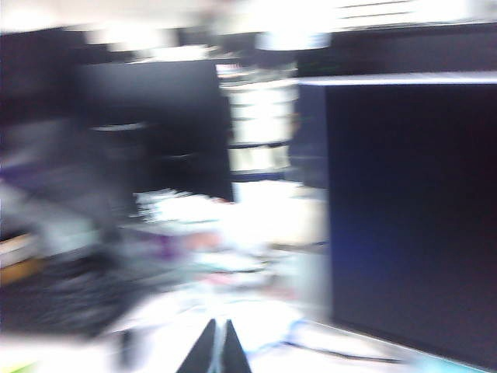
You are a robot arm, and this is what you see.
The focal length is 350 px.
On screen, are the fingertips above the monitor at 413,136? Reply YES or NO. NO.
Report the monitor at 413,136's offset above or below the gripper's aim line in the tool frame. 57 millimetres down.
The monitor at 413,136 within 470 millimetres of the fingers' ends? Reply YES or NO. YES.
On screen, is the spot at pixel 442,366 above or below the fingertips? Below.
